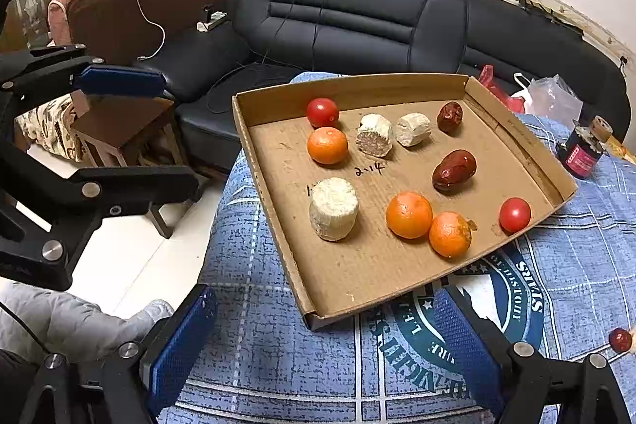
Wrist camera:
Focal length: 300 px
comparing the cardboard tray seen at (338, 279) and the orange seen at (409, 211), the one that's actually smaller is the orange.
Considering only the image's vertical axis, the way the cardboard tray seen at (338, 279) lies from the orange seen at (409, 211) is down.
